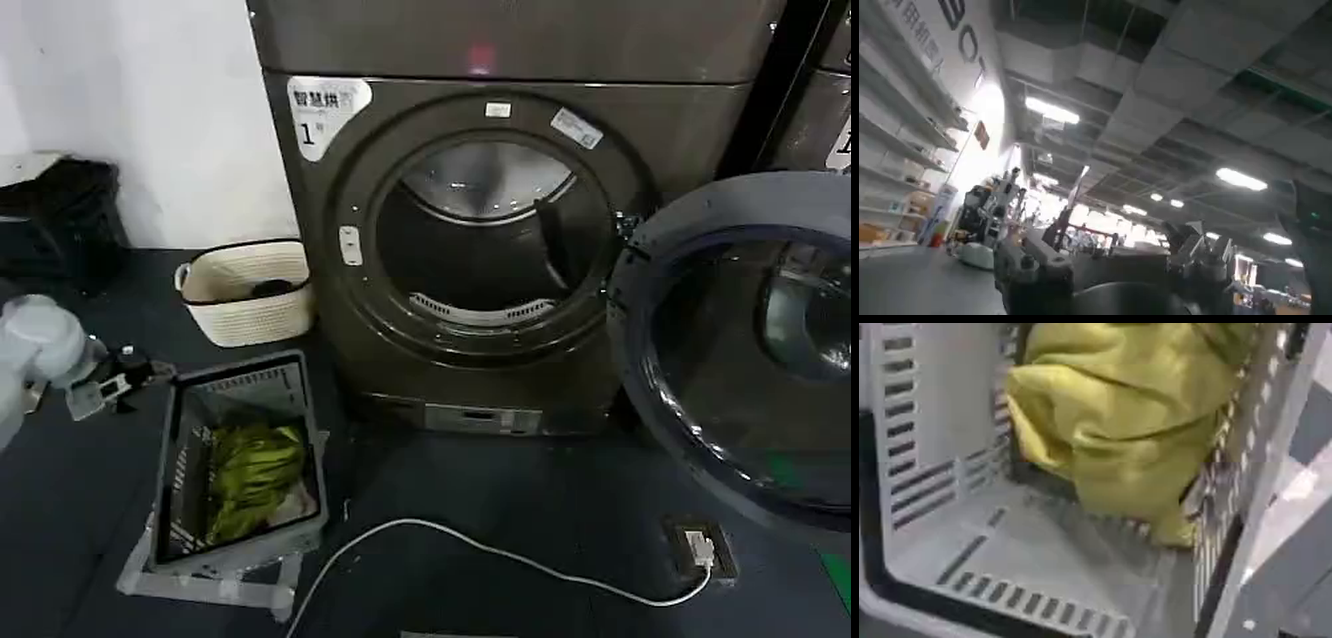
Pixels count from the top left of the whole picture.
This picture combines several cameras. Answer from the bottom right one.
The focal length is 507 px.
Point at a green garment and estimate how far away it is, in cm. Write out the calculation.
Pixel: (1130, 373)
Opposite edges: (1030, 336), (1233, 398)
Size in pixels = √((1233 − 1030)² + (398 − 336)²) = 212 px
Physical size ≈ 18.2 cm
Depth = focal length × physical size / size in pixels = 507 × 18.2 / 212 = 43.5 cm
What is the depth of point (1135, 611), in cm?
44.8
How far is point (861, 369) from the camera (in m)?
0.344
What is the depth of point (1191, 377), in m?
0.404
